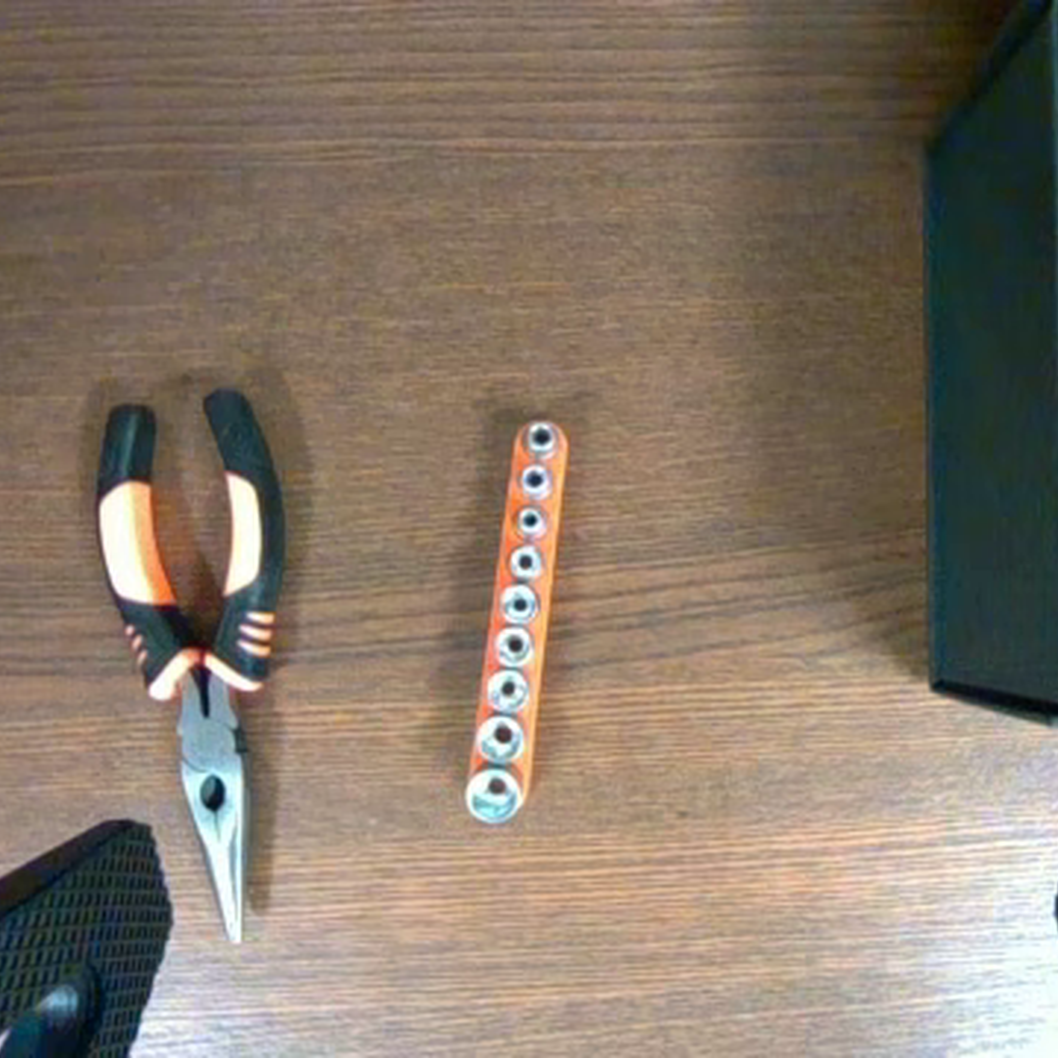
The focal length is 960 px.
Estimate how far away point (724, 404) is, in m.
0.31
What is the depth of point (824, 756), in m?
0.30
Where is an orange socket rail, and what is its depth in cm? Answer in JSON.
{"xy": [536, 486], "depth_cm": 29.3}
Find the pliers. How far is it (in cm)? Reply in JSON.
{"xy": [189, 671], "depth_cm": 28.5}
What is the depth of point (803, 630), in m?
0.30
